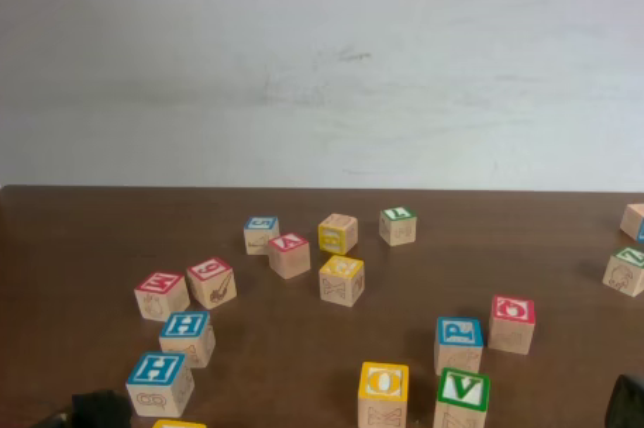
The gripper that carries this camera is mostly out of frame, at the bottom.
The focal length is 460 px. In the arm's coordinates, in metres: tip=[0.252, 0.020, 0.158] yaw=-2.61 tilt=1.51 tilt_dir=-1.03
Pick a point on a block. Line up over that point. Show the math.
Block: at (384, 378)
Where the gripper would land: below the image
Gap right in the image ≈ 0.017 m
Gap up in the image ≈ 0.145 m
Image right, in the arm's axes = (cos(yaw), sin(yaw)) = (cos(-2.61), sin(-2.61)) = (-0.862, -0.507)
Image up, in the arm's axes = (-sin(yaw), cos(yaw)) = (0.507, -0.862)
Move = gap right · image right + gap up · image up = 0.017 · (-0.862, -0.507) + 0.145 · (0.507, -0.862) = (0.059, -0.134) m
New position = tip + move = (0.252, 0.020) + (0.059, -0.134) = (0.311, -0.114) m
Distance to move = √(0.059² + (-0.134)²) = 0.146 m
Lined up to begin with (within 0.02 m)? 0.146 ≥ 0.02, so no
